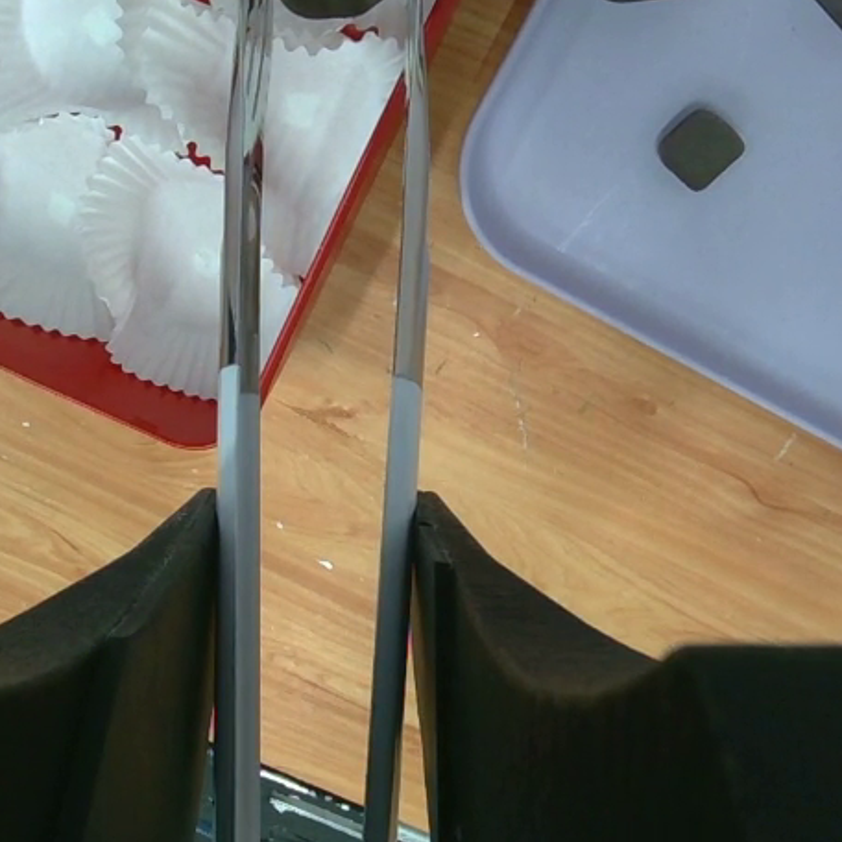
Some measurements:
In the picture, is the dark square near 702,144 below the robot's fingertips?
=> no
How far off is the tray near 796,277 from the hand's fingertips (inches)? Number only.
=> 7.1
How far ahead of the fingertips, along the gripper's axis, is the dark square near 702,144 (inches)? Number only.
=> 4.6
